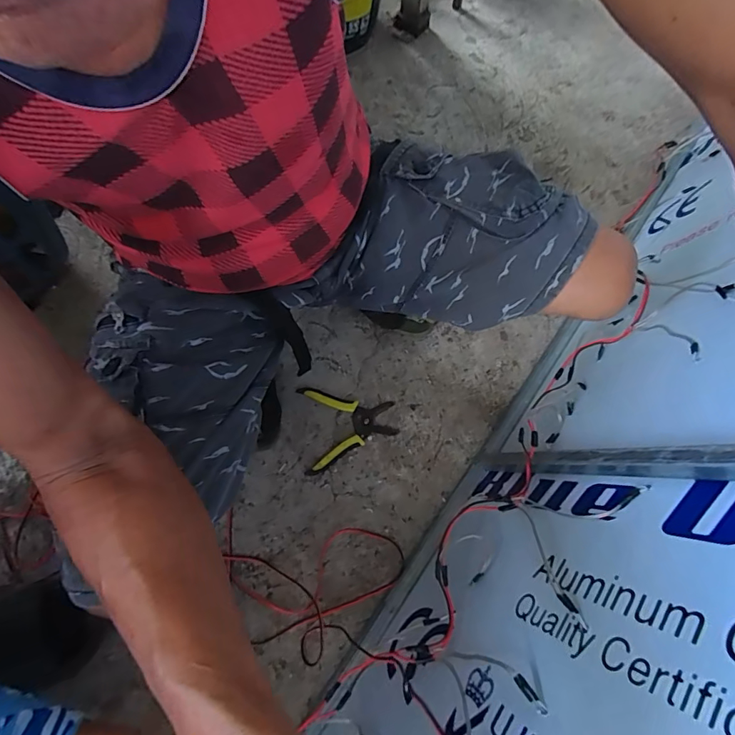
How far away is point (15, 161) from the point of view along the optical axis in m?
0.227

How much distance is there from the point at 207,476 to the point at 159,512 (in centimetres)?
11.9

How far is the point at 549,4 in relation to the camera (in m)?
1.197

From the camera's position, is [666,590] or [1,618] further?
[1,618]

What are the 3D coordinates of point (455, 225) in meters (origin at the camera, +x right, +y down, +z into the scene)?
(0.100, -0.161, 0.503)

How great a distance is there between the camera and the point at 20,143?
0.718 ft

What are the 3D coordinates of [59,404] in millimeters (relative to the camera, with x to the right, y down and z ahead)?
(-190, 23, 273)

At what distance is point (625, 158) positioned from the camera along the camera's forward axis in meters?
0.948

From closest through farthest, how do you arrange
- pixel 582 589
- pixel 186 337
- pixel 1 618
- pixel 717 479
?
pixel 717 479
pixel 582 589
pixel 186 337
pixel 1 618

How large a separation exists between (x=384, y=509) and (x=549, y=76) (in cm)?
106.1

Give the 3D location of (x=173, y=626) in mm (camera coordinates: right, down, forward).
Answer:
(-98, 131, 224)

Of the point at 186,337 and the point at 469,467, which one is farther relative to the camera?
the point at 469,467

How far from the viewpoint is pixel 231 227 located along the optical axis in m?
0.367

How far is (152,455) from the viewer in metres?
0.326

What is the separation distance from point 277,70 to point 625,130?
3.368 ft

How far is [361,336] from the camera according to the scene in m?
0.779

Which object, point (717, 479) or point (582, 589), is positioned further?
point (582, 589)

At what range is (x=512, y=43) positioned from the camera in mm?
1107

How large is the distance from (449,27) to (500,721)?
4.513ft

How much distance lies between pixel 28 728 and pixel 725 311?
0.772 metres

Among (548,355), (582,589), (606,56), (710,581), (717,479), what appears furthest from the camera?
(606,56)

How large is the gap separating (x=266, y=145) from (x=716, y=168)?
0.893m

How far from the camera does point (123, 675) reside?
0.605 metres
